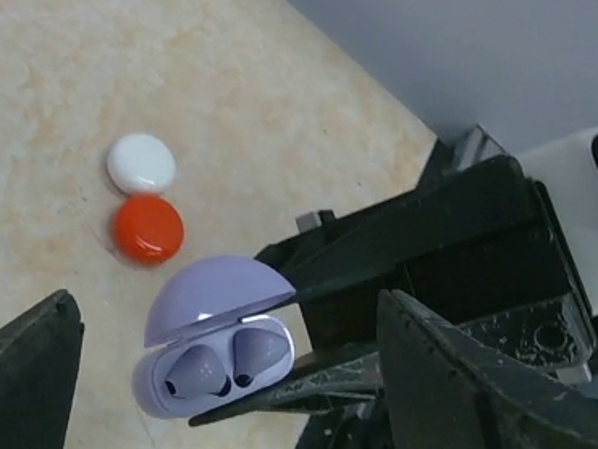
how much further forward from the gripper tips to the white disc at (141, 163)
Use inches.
Something like 9.3 inches.
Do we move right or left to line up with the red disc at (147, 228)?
Left, that's it.
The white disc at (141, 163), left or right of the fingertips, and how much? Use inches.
2.5 inches left, roughly.
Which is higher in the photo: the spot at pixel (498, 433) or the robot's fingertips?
In the photo, the robot's fingertips appear higher than the spot at pixel (498, 433).
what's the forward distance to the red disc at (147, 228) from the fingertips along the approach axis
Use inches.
About 7.4 inches.
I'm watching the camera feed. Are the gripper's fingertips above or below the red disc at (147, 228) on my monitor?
In the picture, the gripper's fingertips are below the red disc at (147, 228).
